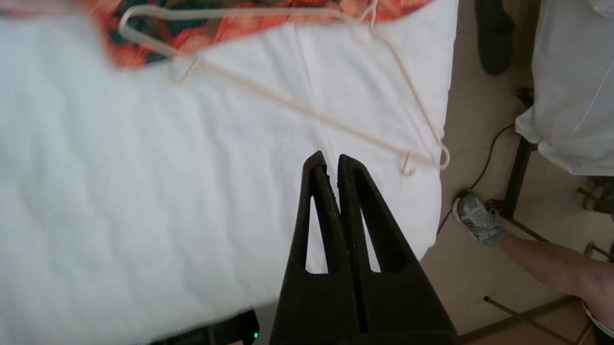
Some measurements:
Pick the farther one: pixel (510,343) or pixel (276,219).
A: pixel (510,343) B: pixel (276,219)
A
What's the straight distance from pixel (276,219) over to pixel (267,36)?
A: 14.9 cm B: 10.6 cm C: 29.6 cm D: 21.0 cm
D
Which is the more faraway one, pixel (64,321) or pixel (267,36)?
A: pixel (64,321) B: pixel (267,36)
A
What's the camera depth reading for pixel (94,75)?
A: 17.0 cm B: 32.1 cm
B
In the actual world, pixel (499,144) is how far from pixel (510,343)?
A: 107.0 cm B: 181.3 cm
A
